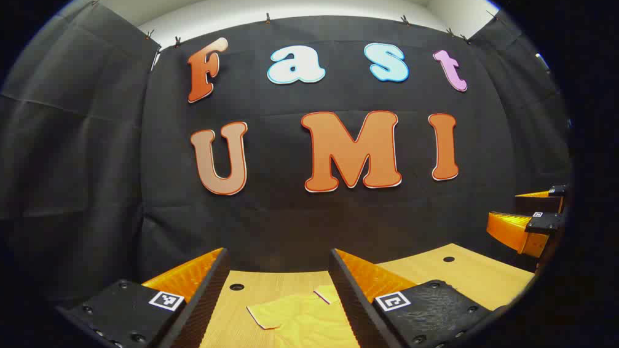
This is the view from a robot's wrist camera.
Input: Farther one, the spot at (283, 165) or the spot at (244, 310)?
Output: the spot at (283, 165)
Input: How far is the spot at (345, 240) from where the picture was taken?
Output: 0.72 meters
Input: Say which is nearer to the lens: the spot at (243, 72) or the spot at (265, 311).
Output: the spot at (265, 311)
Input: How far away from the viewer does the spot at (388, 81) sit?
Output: 0.66 meters
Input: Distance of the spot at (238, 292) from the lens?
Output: 0.55 meters
